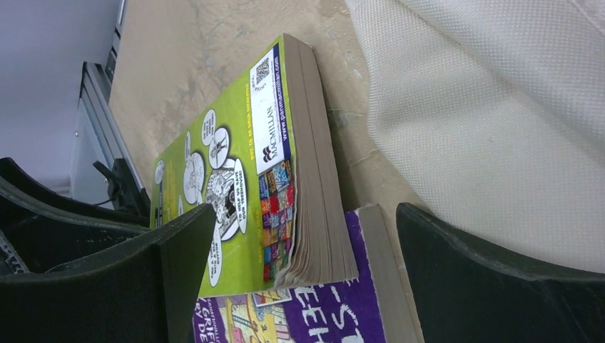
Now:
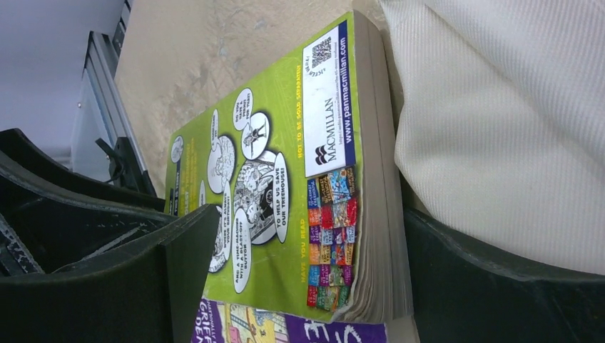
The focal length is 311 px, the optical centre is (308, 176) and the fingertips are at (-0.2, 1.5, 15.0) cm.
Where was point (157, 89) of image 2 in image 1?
[149, 108]
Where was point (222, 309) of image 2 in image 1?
[224, 311]
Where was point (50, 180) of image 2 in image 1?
[42, 200]
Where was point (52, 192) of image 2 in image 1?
[47, 210]
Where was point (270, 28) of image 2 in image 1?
[249, 35]
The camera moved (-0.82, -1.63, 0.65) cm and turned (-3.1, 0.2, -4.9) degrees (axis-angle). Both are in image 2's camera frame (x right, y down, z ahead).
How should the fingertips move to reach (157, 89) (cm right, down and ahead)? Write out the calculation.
Match in image 1: (149, 108)
Lens distortion: small
Without the rotation = (149, 108) rotated by (3.1, -0.2, 4.9) degrees = (153, 76)
Shift in y = 76 − 89 = -13 px
Pixels from centre = 76 − 176 = -100 px
Depth = (focal length × move down − pixels from centre × move ahead) ÷ shift = (311 × (-1.63) − (-100) × 0.65) ÷ (-13) = (-506.93 − (-65)) ÷ (-13) = -441.93 ÷ (-13) = 34.0 cm
Right of the camera ≈ -16.7 cm
Down from the camera ≈ -9.6 cm
From the fingertips = (right, down, depth) − fingertips = (-16.7, -9.6, 34.0) − (-0.2, 1.5, 15.0) = (-16.5, -11.1, 19.0) cm
Is that point where the fingertips would close? no
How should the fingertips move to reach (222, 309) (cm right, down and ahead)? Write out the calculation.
Match in image 1: (224, 311)
Lens distortion: small
Without the rotation = (224, 311) rotated by (3.1, -0.2, 4.9) degrees = (214, 284)
Shift in y = 284 − 309 = -25 px
Pixels from centre = 284 − 176 = 108 px
Depth = (focal length × move down − pixels from centre × move ahead) ÷ shift = (311 × (-1.63) − 108 × 0.65) ÷ (-25) = (-506.93 − 70.2) ÷ (-25) = -577.13 ÷ (-25) = 23.1 cm
Right of the camera = (x − centre x) × depth ÷ focal length = (222 − 308) × 23.1 ÷ 311 = -6.4 cm
Down from the camera = (y − centre y) × depth ÷ focal length = (309 − 176) × 23.1 ÷ 311 = 9.9 cm
From the fingertips = (right, down, depth) − fingertips = (-6.4, 9.9, 23.1) − (-0.2, 1.5, 15.0) = (-6.2, 8.4, 8.1) cm
Is that point where the fingertips would close? no
